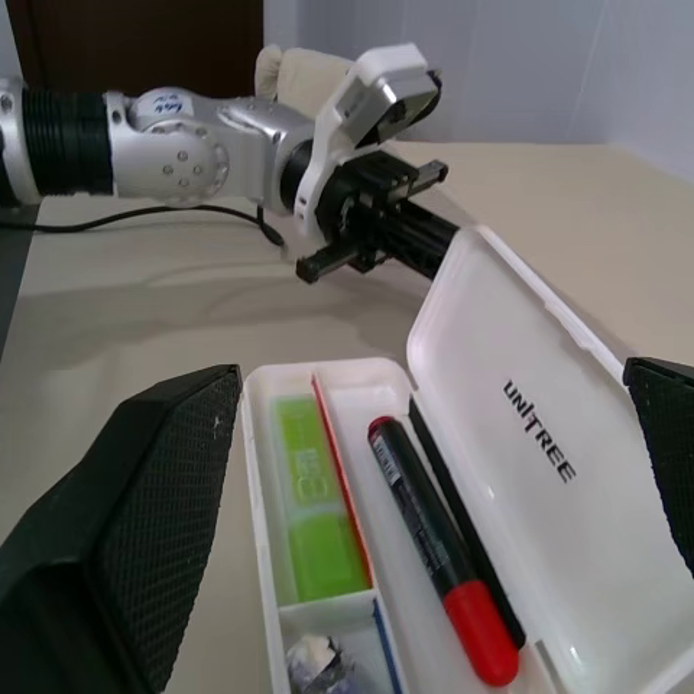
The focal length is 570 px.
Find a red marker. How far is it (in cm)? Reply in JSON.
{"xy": [464, 596], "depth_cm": 21.6}
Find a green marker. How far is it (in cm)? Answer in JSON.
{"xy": [320, 535], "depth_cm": 23.2}
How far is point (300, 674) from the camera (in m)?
0.192
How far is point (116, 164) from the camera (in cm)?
30.2
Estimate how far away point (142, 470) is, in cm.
6.5
